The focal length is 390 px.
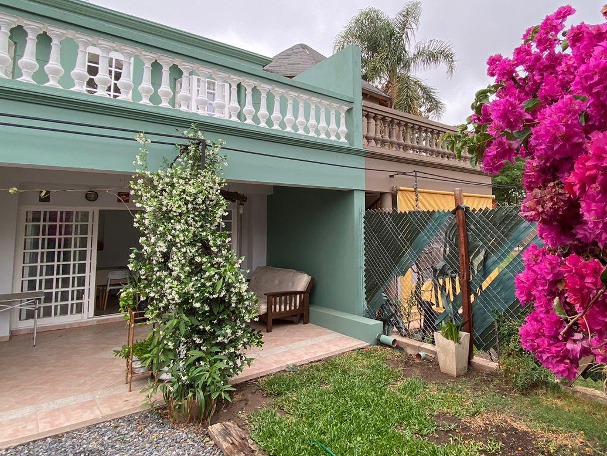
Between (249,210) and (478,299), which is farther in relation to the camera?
(249,210)

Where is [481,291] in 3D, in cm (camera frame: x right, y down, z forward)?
(219, 77, 455)

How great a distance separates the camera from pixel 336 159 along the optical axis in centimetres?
619

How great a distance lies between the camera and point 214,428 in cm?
367

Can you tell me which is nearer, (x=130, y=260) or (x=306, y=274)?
(x=130, y=260)

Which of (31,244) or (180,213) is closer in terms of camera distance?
(180,213)

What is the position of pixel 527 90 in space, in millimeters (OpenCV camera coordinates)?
(946, -581, 1471)

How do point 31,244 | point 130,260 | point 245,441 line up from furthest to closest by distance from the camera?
point 31,244 → point 130,260 → point 245,441

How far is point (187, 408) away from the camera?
3877 millimetres

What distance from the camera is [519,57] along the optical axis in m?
1.49

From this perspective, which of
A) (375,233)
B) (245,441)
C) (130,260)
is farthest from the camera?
(375,233)

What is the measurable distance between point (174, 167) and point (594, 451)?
14.4ft

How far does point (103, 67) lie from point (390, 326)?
16.8 ft

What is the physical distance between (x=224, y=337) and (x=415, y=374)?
7.67 ft

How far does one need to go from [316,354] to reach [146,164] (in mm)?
3245

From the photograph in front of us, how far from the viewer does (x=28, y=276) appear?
7.34 meters

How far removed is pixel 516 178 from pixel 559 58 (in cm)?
1291

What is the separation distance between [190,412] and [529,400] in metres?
3.25

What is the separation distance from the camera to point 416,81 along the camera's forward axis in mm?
13692

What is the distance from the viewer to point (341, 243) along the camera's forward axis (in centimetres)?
659

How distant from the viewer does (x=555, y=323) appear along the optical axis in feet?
3.81

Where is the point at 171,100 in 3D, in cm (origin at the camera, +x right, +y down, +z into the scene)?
(-170, -172, 522)

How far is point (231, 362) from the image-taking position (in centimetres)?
393
